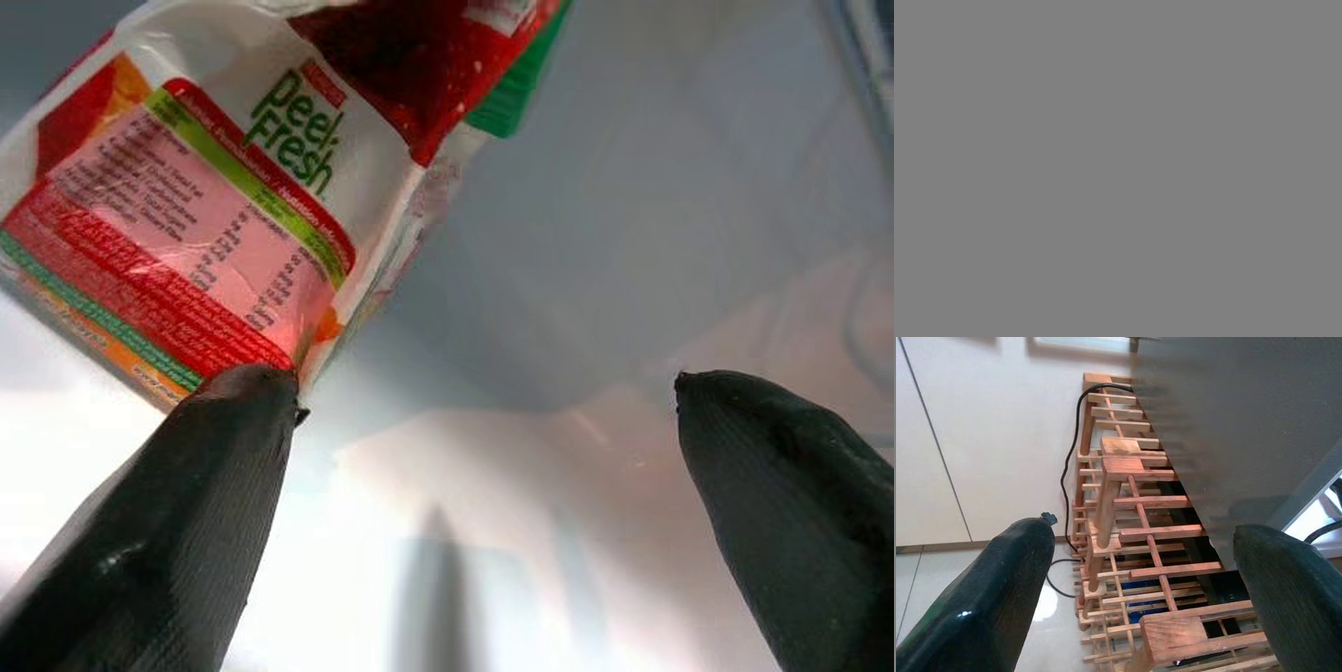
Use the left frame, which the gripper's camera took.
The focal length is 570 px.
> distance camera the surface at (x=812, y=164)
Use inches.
8.5 in.
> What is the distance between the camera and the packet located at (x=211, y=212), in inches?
3.9 in.
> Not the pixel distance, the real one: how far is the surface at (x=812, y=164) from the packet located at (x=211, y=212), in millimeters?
220 mm.
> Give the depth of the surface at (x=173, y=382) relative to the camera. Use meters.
0.107 m.
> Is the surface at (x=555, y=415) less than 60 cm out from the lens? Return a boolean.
True
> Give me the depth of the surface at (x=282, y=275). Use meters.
0.103 m.
